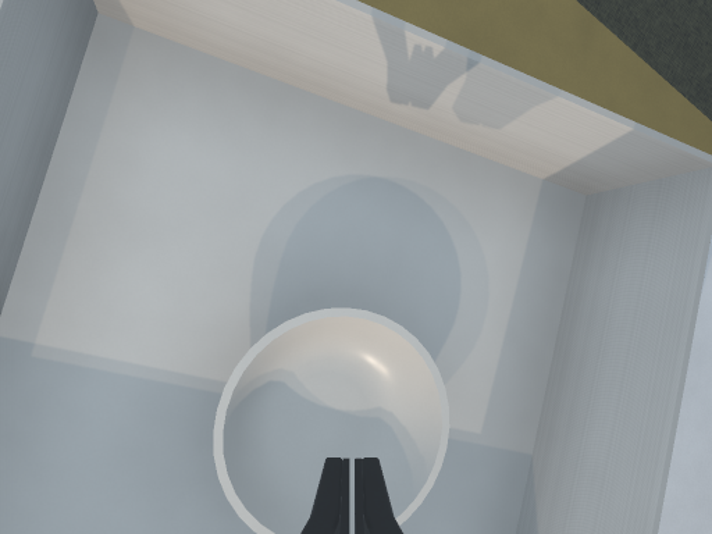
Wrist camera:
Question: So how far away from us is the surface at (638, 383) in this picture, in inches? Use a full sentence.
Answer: Along the camera's viewing axis, the surface at (638, 383) is 7.2 inches out.

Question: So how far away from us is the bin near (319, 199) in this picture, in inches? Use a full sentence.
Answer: Along the camera's viewing axis, the bin near (319, 199) is 7.8 inches out.

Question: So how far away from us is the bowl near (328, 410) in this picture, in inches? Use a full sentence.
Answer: Along the camera's viewing axis, the bowl near (328, 410) is 7.6 inches out.

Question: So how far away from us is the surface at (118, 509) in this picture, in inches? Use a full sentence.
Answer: Along the camera's viewing axis, the surface at (118, 509) is 6.9 inches out.

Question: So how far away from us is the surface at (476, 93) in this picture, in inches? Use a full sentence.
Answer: Along the camera's viewing axis, the surface at (476, 93) is 6.6 inches out.

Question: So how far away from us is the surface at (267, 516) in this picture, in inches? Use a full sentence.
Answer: Along the camera's viewing axis, the surface at (267, 516) is 6.8 inches out.

